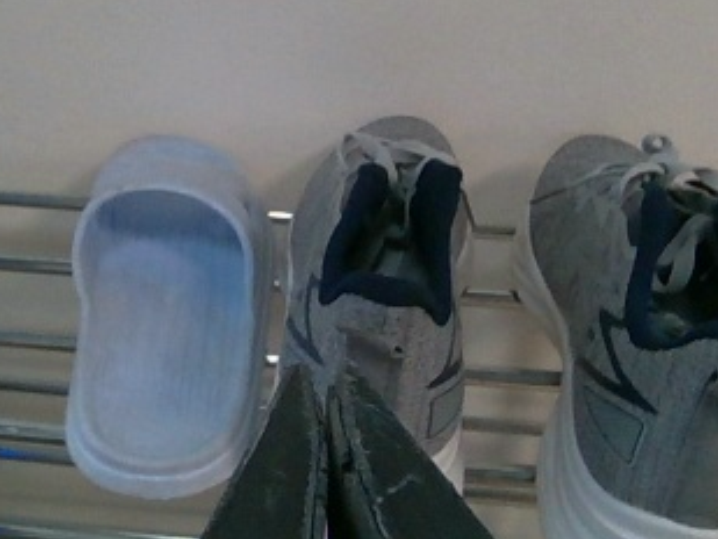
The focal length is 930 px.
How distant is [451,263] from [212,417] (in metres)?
0.128

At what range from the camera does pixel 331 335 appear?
345 millimetres

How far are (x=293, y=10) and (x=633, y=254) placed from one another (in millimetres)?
244

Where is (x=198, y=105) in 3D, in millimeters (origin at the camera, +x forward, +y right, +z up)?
(554, -98, 100)

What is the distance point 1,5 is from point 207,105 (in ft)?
0.445

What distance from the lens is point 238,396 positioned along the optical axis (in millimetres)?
431

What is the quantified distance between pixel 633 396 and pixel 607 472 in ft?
0.104

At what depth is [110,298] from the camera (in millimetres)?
466

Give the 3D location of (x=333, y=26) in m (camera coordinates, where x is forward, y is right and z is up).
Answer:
(0.526, -0.015, 0.140)

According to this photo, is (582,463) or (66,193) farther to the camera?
(66,193)

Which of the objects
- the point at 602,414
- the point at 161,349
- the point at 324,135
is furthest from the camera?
the point at 324,135

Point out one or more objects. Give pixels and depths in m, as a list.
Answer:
- pale blue slide [168, 314]: 0.465 m

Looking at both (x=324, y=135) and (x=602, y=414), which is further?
(x=324, y=135)

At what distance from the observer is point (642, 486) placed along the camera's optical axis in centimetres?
34.7

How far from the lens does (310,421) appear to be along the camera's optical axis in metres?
0.088

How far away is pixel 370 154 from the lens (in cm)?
43.4

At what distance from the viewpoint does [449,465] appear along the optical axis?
0.384m

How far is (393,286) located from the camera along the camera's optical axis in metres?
0.324
